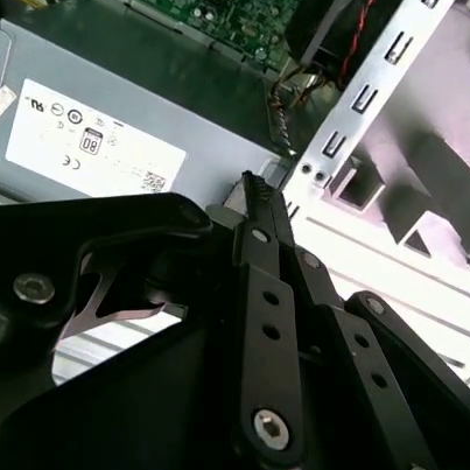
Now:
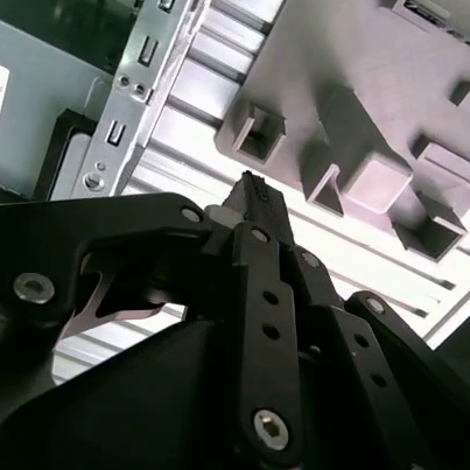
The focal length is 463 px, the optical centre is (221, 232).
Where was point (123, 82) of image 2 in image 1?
[304, 169]
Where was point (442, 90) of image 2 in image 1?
out of view
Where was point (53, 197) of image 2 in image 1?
hidden
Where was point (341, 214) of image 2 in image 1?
[428, 255]
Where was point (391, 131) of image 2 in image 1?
out of view
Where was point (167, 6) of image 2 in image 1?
[361, 107]
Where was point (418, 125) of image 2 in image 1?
out of view
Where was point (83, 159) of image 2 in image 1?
hidden
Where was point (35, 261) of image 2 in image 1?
on the gripper
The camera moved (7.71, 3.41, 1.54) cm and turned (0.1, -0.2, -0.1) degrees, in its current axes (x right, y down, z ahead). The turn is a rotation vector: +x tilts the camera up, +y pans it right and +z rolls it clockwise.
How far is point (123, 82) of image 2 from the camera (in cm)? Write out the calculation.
Same point in image 1: (304, 169)
Lens distortion: small
With the camera's turn undone = (304, 169) rotated by (-0.1, 0.2, 0.1) degrees = (306, 170)
Shift in x = 306 - 123 = 183 px
Pixels from centre = 306 - 221 = 85 px
Depth = (focal length × move right - pixels from centre × move ahead) / shift = (463 × 7.71 - 85 × 1.54) / 183 = (3569.73 - 130.9) / 183 = 3438.83 / 183 = 18.8 cm
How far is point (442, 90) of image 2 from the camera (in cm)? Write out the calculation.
Same point in image 1: out of view, so can't triangulate
Depth by eye ≈ 33.9 cm
